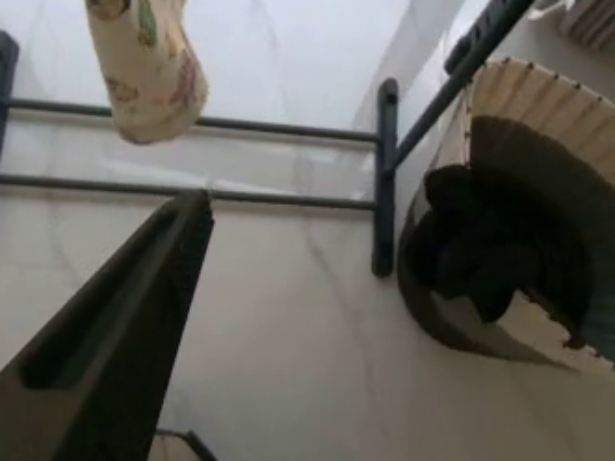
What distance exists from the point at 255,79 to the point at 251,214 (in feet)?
0.823

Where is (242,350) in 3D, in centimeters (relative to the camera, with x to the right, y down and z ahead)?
(-10.8, 20.9, 107.5)

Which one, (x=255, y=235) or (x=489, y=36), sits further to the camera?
(x=255, y=235)

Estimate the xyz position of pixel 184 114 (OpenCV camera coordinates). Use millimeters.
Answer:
(-106, -103, 547)

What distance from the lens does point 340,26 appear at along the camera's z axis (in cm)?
115.4

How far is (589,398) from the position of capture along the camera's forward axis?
1141mm

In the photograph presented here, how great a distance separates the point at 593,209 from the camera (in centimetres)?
95.5

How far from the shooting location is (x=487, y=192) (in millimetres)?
1031

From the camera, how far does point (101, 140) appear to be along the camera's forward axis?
1.087m

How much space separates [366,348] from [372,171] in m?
0.329

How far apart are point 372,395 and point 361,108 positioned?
536 millimetres

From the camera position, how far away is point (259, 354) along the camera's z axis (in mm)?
1077

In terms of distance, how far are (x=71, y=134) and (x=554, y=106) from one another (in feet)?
2.620

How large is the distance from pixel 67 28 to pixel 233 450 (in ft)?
2.555

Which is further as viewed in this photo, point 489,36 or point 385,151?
point 385,151

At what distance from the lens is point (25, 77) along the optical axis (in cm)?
107.6

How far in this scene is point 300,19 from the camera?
3.758ft

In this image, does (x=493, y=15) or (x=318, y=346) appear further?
(x=318, y=346)

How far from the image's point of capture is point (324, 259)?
1112 mm

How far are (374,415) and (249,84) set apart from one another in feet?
2.119

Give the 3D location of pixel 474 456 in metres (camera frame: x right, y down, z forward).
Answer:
(0.317, 0.427, 1.102)
